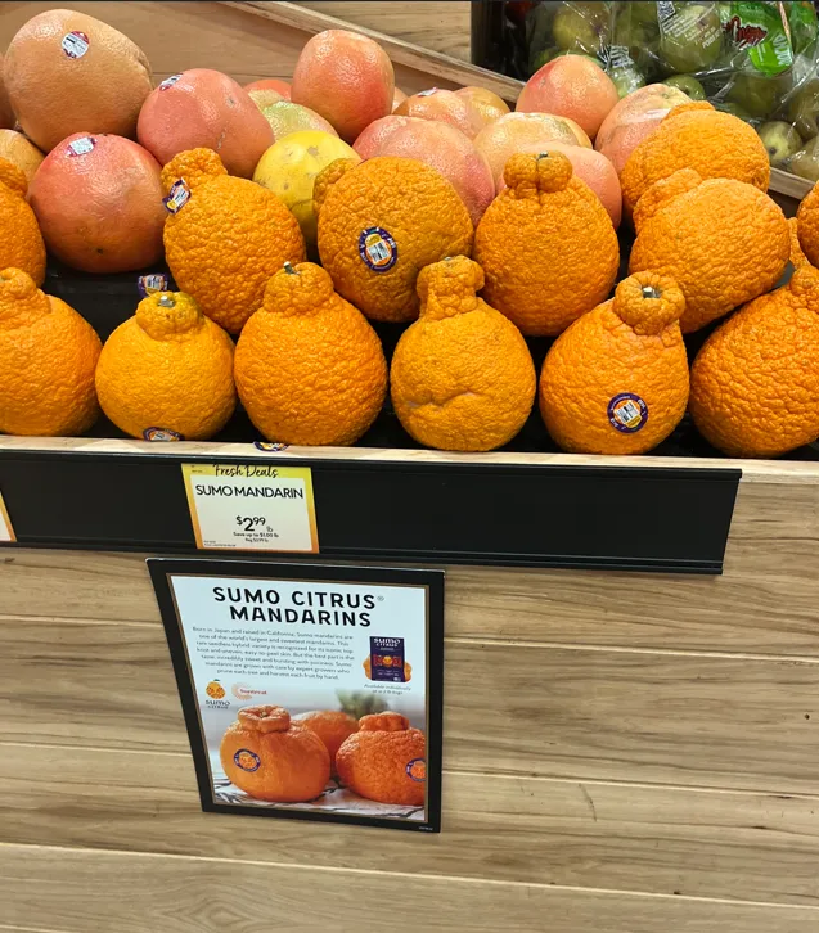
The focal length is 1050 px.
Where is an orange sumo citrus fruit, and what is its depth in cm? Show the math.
Position in the image: (462, 366)
Edge pixels: (449, 258), (472, 449)
Size in pixels = sqrt((472 - 449)^2 + (449 - 258)^2) = 192 px
Actual size ≈ 11.7 cm
Depth = focal length * actual size / size in pixels = 1050 * 11.7 / 192 = 64.0 cm
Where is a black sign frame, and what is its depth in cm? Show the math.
Position in the image: (310, 576)
Edge pixels: (148, 568), (441, 756)
Size in pixels = sqrt((441 - 148)^2 + (756 - 568)^2) = 348 px
Actual size ≈ 23.8 cm
Depth = focal length * actual size / size in pixels = 1050 * 23.8 / 348 = 71.8 cm
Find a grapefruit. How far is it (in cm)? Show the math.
Position in the image: (100, 203)
Edge pixels: (63, 140), (136, 267)
Size in pixels = sqrt((136 - 63)^2 + (267 - 140)^2) = 146 px
Actual size ≈ 10.3 cm
Depth = focal length * actual size / size in pixels = 1050 * 10.3 / 146 = 74.1 cm
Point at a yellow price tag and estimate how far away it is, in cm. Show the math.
Position in the image: (252, 506)
Edge pixels: (188, 496), (315, 518)
Size in pixels = sqrt((315 - 188)^2 + (518 - 496)^2) = 129 px
Actual size ≈ 8.3 cm
Depth = focal length * actual size / size in pixels = 1050 * 8.3 / 129 = 67.6 cm
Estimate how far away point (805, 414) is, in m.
0.636
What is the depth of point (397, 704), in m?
0.760
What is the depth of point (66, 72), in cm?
75.7
